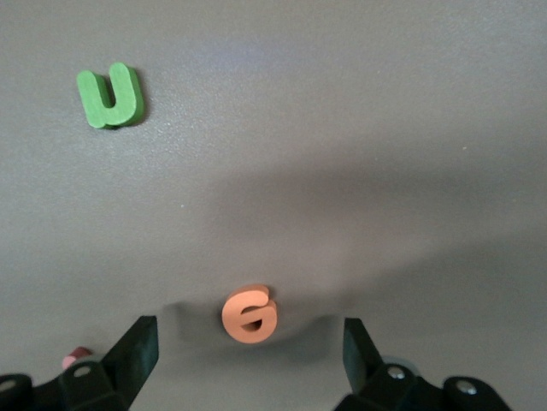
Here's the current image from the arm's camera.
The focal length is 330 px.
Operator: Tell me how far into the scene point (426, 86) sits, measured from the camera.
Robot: Approx. 14.0 centimetres
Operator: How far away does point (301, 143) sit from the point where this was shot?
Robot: Approx. 14.6 centimetres
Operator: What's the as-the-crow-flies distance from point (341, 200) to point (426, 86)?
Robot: Approx. 6.0 centimetres
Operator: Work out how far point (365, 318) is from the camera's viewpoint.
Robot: Approx. 15.7 centimetres
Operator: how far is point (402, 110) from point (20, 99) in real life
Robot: Approx. 17.1 centimetres
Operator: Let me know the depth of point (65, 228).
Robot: Approx. 15.7 centimetres
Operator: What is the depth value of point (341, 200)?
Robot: Approx. 14.9 centimetres
